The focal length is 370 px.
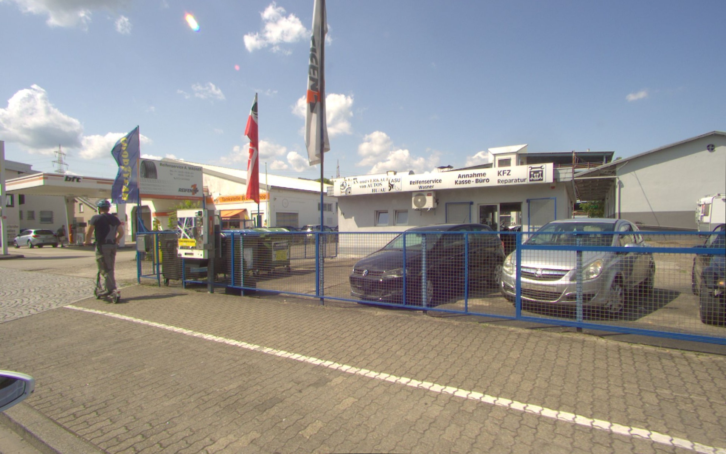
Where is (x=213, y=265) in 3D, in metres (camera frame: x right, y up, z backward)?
(-3.42, -0.69, -8.43)

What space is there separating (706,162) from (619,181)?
16.4 ft

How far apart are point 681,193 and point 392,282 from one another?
97.6 ft

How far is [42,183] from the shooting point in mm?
24611

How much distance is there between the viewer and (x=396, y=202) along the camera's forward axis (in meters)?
16.2

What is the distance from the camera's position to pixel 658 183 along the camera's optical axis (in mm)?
26796

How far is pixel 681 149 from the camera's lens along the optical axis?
2608cm

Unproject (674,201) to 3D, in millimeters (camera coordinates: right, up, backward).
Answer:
(22056, 2226, -26374)

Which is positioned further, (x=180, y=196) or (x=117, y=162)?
(x=117, y=162)

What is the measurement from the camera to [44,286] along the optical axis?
30.5 feet

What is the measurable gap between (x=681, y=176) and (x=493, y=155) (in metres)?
50.4

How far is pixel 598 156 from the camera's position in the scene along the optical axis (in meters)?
66.1

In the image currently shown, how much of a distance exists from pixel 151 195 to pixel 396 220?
31.5 ft

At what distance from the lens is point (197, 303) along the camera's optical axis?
22.8ft

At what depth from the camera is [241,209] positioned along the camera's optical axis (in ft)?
104

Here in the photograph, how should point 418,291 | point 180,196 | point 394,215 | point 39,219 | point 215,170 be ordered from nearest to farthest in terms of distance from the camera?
1. point 418,291
2. point 180,196
3. point 394,215
4. point 215,170
5. point 39,219

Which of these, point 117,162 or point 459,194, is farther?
point 117,162

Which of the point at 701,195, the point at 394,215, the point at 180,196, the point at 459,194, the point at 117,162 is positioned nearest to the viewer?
the point at 180,196

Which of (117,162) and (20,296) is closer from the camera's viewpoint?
(20,296)

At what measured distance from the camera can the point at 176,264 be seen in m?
8.98

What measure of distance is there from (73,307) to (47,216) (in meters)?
55.9

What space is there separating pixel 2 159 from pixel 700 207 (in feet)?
129

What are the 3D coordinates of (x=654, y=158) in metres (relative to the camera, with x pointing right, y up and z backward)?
(21.10, 5.26, -26.88)
